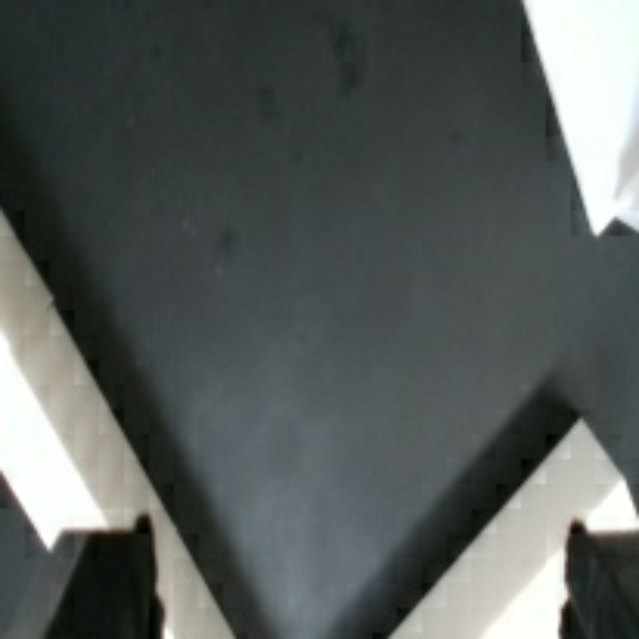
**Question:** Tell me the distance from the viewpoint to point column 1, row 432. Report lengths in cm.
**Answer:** Roughly 17.0 centimetres.

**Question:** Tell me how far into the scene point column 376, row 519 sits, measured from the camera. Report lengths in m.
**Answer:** Roughly 0.210 metres.

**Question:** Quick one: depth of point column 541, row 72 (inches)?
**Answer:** Roughly 7.1 inches.

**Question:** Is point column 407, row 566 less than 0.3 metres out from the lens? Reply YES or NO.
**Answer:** YES.

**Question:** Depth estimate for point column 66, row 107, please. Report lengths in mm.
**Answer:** Roughly 177 millimetres.

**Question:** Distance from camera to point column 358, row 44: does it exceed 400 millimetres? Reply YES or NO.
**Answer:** NO.

